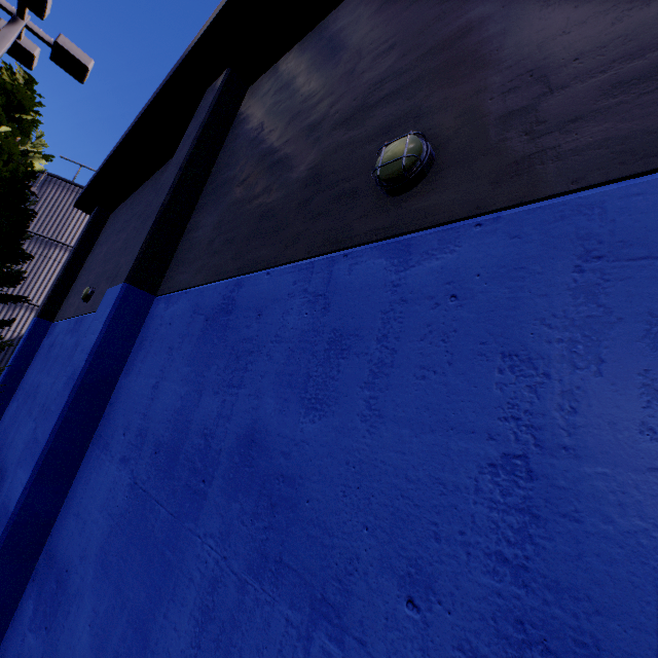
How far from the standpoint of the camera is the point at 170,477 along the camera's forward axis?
309cm

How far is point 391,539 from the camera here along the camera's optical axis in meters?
1.61

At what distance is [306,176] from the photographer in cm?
370

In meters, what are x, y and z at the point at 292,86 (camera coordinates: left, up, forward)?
(0.58, 3.84, 5.22)

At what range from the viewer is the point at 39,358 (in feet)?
36.0

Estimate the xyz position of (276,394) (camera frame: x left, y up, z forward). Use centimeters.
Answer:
(42, -51, 259)

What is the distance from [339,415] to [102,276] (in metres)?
10.1

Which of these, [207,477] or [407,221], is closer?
[407,221]

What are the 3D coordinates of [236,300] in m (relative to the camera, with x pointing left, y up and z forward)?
(1.01, 0.31, 3.61)

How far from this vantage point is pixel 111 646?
2674 millimetres

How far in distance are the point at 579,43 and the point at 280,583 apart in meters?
3.74

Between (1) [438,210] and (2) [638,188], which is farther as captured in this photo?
(1) [438,210]

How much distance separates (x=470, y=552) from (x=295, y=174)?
3882 mm

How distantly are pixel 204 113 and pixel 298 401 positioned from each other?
6612 millimetres

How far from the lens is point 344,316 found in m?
2.43

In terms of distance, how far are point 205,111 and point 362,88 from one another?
4257 mm

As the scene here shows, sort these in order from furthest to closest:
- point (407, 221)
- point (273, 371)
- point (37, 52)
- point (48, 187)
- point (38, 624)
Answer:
point (48, 187) > point (37, 52) > point (38, 624) > point (273, 371) > point (407, 221)

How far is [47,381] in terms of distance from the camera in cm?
854

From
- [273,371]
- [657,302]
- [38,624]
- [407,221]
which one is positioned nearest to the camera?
[657,302]

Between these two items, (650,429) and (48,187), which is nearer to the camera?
(650,429)

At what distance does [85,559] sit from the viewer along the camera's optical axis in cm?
352

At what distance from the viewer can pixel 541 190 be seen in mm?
1823

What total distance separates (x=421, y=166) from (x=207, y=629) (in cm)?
346
